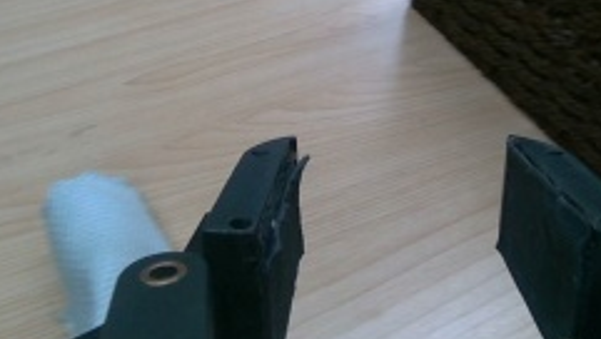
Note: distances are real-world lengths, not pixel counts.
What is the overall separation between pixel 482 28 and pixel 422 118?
61mm

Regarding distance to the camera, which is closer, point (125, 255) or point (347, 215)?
point (125, 255)

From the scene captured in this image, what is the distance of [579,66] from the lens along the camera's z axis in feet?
0.779

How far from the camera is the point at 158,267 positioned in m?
0.071

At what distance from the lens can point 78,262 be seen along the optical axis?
20.0cm

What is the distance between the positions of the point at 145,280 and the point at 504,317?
185 mm

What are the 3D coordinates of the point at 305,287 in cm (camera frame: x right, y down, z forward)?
(0.3, 4.9, 22.9)

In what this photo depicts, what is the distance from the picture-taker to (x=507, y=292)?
0.222 metres

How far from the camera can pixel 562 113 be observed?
0.257 m

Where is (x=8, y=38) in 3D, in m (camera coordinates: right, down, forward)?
(-0.175, -0.079, 0.339)

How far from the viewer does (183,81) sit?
12.18 inches

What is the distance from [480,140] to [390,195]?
0.060 meters

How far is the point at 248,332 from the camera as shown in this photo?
0.077m

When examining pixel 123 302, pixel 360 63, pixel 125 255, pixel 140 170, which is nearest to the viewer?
pixel 123 302

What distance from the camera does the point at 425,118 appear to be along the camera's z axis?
284 millimetres

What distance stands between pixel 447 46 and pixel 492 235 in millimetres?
132

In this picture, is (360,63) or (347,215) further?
(360,63)
